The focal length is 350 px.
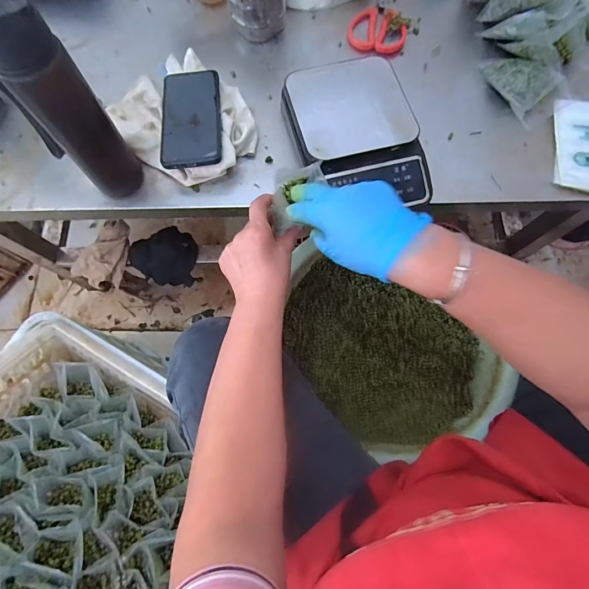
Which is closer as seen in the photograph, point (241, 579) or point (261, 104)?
point (241, 579)

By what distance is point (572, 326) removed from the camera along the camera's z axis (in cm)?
26.1

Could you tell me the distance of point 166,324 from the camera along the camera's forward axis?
874 millimetres

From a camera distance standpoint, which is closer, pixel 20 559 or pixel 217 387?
pixel 217 387

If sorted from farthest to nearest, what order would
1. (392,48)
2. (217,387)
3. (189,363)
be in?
1. (392,48)
2. (189,363)
3. (217,387)

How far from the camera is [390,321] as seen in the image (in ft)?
1.867

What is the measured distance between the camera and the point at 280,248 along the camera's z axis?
1.277 ft

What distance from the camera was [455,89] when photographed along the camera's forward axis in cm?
51.6

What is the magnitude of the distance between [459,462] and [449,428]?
114mm

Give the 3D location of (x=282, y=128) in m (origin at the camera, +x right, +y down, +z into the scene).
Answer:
(-0.017, -0.238, 0.505)

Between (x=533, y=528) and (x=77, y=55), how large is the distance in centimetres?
78.8

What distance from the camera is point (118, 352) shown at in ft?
1.838

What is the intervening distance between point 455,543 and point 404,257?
0.201 metres

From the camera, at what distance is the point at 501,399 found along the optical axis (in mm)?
503

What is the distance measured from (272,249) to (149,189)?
0.224 m

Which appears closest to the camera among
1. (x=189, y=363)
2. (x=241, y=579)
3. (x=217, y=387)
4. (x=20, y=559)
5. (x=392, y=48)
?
(x=241, y=579)

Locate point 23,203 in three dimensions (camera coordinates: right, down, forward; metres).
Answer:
(-0.364, -0.122, 0.472)

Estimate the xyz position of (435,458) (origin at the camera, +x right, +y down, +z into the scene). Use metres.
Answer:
(0.173, 0.200, 0.429)

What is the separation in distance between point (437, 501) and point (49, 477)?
1.710 ft

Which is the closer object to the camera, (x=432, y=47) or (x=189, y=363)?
(x=189, y=363)

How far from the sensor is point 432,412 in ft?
1.759

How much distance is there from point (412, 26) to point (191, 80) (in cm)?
35.5

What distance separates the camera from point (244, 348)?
1.110 feet
